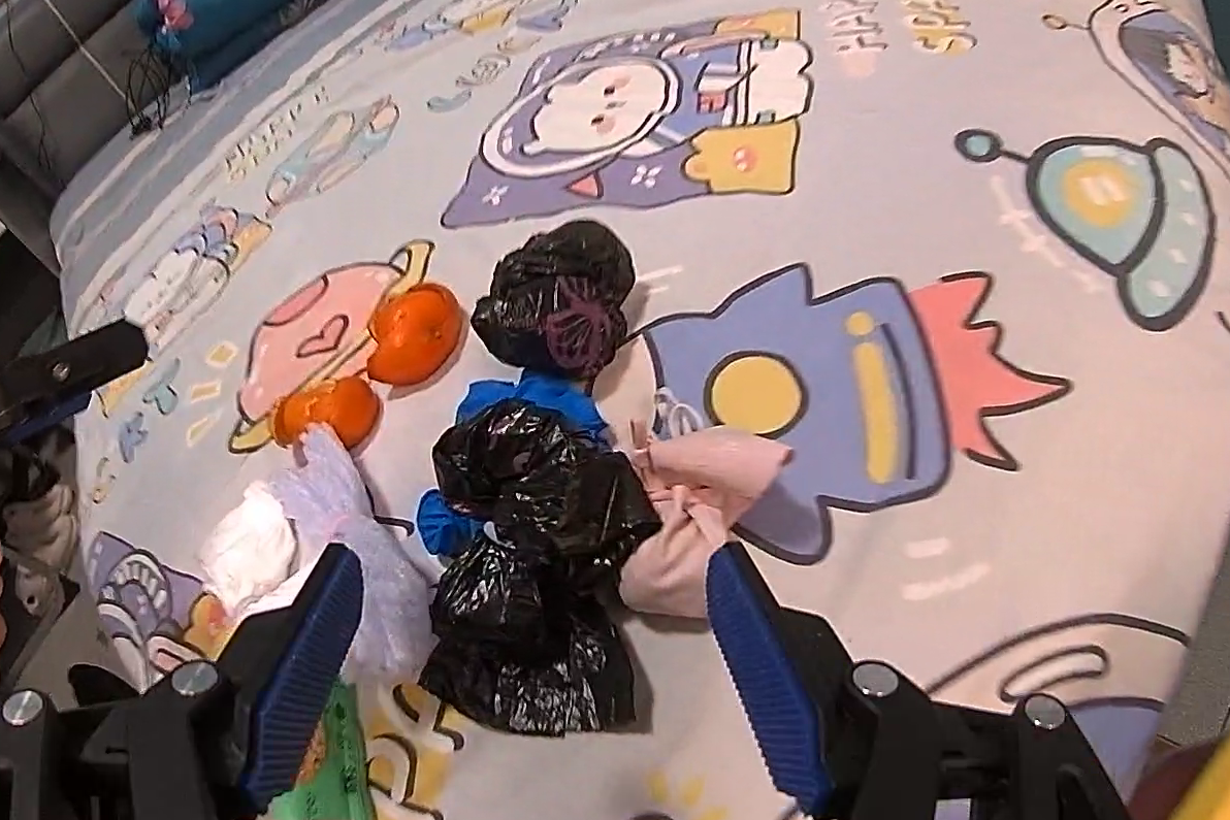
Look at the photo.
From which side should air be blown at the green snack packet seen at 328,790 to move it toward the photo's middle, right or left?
left

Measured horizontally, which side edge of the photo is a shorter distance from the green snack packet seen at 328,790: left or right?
left

